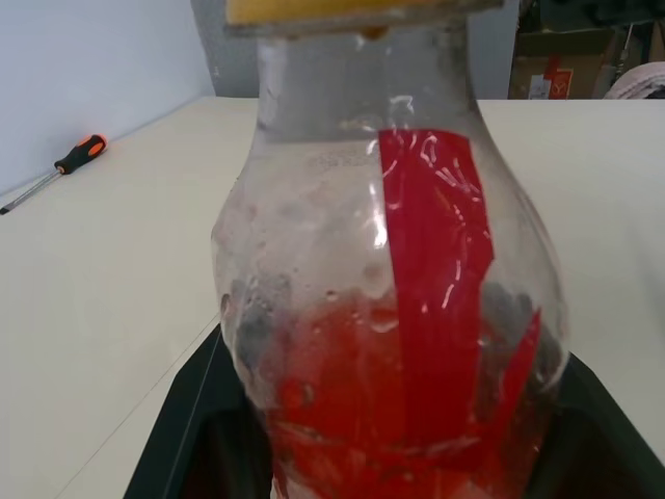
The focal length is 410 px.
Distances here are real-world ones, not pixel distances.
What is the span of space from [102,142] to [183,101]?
22.8cm

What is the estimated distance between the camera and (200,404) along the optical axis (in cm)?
6.3

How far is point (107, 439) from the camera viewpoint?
0.211 m

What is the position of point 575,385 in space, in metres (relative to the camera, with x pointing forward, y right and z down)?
(0.067, 0.040, 0.022)

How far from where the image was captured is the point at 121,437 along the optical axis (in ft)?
0.692

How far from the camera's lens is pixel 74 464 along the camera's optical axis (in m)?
0.202

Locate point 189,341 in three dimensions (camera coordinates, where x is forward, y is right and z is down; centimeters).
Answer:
(26.2, -9.1, 5.8)

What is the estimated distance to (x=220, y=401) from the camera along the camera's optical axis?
0.063 metres

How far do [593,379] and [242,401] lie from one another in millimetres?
60

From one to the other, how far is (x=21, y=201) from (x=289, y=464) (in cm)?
57.8

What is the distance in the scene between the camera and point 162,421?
63mm

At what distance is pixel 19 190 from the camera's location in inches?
21.02

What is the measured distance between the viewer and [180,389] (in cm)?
6.7

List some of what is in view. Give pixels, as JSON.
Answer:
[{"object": "bottle", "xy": [390, 300]}, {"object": "drink", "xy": [416, 416]}]
